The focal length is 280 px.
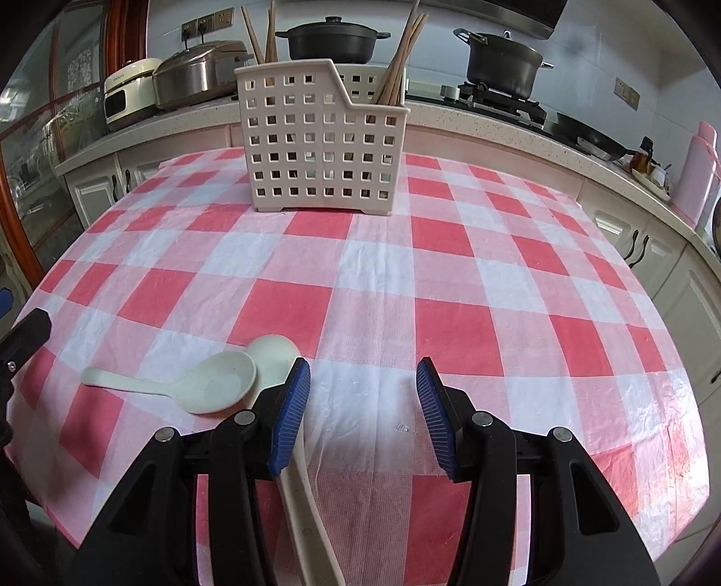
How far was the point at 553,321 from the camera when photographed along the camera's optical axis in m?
0.18

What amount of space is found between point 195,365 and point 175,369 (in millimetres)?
15

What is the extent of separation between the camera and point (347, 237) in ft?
0.77

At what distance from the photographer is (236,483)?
2.00 inches

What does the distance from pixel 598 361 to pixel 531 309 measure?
0.243ft

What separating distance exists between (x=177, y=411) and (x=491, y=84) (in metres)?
0.82

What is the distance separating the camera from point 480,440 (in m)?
0.07

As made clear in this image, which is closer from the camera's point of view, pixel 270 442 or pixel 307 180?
pixel 270 442

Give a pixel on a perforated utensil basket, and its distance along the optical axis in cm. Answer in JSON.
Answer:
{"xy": [316, 144], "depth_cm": 21.3}

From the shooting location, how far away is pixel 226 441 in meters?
0.06

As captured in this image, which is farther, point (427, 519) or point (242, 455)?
point (427, 519)

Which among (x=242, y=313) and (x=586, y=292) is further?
(x=586, y=292)

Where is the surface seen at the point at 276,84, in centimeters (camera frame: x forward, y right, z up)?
(17.0, -7.0, 17.4)

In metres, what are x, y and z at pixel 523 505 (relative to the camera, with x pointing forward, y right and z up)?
(0.093, 0.082, -0.105)

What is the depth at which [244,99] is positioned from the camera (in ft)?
0.58

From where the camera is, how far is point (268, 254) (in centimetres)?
21.5

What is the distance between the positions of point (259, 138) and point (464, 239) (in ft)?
0.70

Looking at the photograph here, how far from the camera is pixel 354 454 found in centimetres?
11.6
